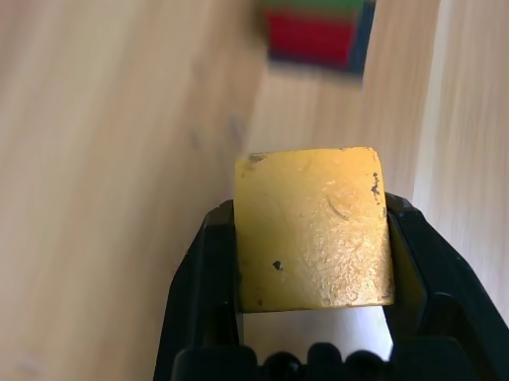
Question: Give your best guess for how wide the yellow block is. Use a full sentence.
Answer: From the image, the width of the yellow block is estimated at 41 millimeters.

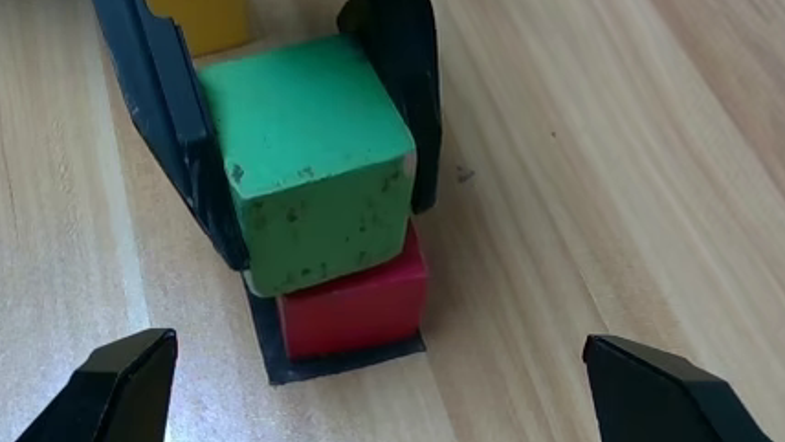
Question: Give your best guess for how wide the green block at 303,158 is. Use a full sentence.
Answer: From the image, the width of the green block at 303,158 is estimated at 42 millimeters.

